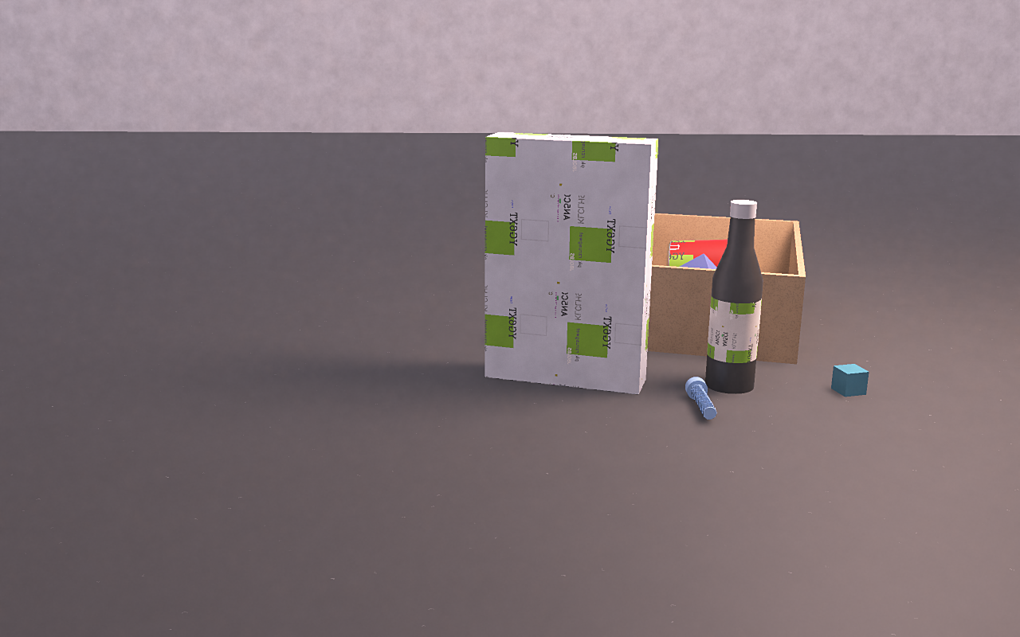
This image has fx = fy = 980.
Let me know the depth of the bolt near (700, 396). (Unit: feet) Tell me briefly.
3.7 feet, roughly.
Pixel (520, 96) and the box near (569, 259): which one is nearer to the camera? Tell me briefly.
Pretty sure it's the box near (569, 259).
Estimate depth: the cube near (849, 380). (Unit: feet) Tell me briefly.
3.9 feet, roughly.
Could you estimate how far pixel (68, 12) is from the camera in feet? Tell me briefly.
It's 12.1 feet away.
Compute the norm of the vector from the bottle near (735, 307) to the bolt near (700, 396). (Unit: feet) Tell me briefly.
0.4 feet
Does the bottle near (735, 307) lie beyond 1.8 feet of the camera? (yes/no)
yes
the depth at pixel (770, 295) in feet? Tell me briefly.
I'd estimate 4.2 feet.
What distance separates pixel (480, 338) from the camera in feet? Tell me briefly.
That's 4.6 feet.
